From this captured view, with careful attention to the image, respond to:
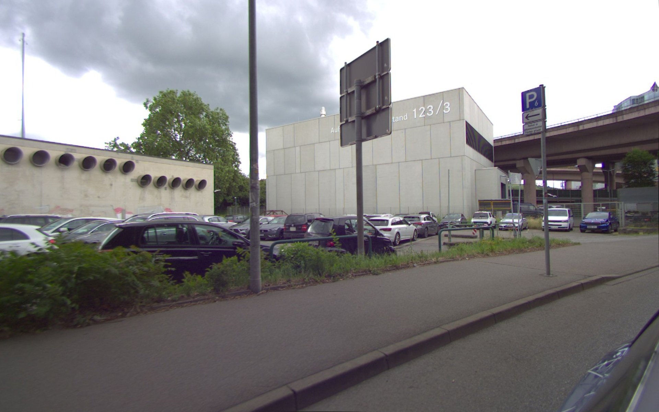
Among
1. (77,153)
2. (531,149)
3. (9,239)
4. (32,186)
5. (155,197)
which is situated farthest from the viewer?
(531,149)

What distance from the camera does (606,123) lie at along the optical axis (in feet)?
145

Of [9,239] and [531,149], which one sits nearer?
[9,239]

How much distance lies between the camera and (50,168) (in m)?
24.9

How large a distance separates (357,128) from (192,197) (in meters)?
30.5

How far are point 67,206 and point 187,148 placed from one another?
23.3m

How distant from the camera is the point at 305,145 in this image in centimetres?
5633

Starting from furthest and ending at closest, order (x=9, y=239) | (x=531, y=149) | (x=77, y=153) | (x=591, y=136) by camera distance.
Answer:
(x=531, y=149), (x=591, y=136), (x=77, y=153), (x=9, y=239)

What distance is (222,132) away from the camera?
47.8 meters

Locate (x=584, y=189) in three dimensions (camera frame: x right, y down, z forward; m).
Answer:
(55.29, -2.61, 72.53)

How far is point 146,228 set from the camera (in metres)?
6.50

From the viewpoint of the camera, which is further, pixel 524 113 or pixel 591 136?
pixel 591 136

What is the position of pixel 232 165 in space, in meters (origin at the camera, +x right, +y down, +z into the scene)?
(-13.47, -5.17, 49.82)

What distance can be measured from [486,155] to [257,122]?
54600 millimetres

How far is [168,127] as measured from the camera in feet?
147

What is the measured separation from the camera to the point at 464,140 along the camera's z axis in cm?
4205

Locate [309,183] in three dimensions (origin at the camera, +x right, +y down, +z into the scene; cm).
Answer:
(-261, -287, 5578)

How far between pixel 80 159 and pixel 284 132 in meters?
35.7

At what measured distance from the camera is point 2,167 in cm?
2272

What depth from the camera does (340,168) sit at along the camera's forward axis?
52318 mm

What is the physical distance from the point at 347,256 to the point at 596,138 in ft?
187

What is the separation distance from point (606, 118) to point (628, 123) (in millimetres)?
3120

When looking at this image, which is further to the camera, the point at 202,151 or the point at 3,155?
the point at 202,151
